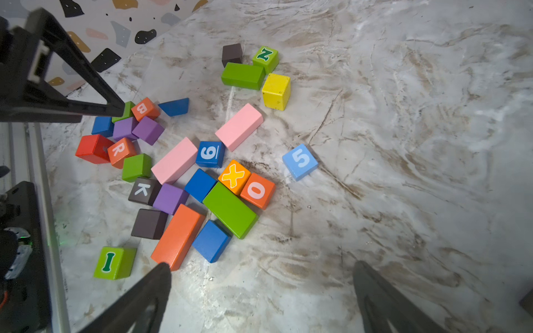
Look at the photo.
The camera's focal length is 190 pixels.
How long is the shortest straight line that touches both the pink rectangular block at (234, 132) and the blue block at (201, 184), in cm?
4 cm
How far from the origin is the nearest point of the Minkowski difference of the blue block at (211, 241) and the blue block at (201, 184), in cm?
2 cm
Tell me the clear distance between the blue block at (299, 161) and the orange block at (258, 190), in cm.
2 cm
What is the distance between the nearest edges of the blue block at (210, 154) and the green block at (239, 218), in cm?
2 cm
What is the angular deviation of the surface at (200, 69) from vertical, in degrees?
90°
